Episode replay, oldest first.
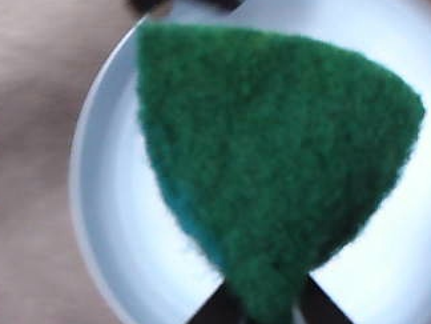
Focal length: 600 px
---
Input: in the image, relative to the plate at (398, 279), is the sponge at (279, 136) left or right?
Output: left
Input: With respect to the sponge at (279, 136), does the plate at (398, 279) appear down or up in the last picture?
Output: down
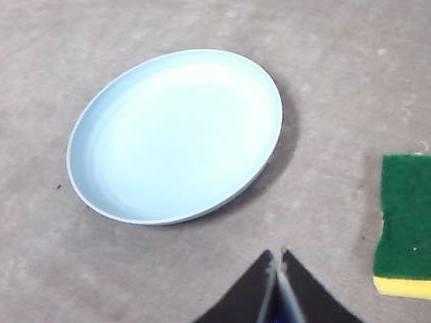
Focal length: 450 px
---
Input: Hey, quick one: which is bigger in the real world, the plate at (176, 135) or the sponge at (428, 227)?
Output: plate
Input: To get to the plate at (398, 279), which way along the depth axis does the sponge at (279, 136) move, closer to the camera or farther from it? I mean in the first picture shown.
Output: farther
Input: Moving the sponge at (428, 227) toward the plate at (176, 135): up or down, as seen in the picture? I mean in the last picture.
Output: up
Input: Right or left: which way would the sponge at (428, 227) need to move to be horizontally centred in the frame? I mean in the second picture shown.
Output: left
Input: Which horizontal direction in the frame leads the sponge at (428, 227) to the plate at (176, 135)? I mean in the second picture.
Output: left
